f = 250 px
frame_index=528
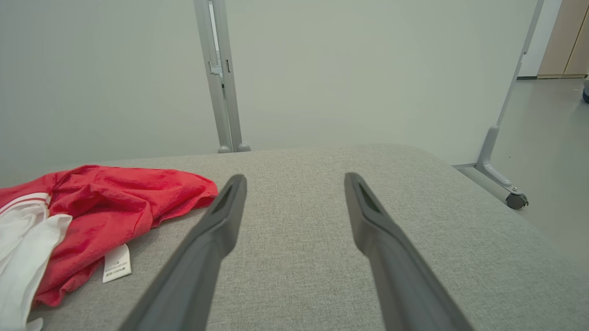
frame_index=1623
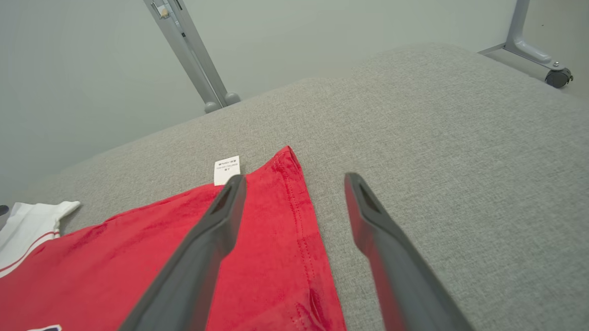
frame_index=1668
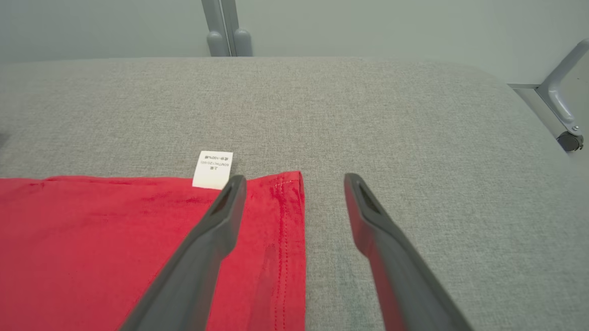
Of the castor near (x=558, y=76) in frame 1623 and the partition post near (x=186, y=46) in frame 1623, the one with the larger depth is the castor.
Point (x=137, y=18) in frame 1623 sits 0.49 meters from the camera.
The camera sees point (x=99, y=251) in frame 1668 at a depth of 0.16 meters.
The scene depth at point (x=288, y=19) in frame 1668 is 0.53 meters.
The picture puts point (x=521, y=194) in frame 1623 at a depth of 0.18 meters.
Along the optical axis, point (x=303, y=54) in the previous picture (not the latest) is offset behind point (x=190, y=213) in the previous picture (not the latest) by 0.42 meters.
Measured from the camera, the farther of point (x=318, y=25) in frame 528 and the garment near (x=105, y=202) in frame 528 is point (x=318, y=25) in frame 528.
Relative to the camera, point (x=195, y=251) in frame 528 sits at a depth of 0.07 meters.
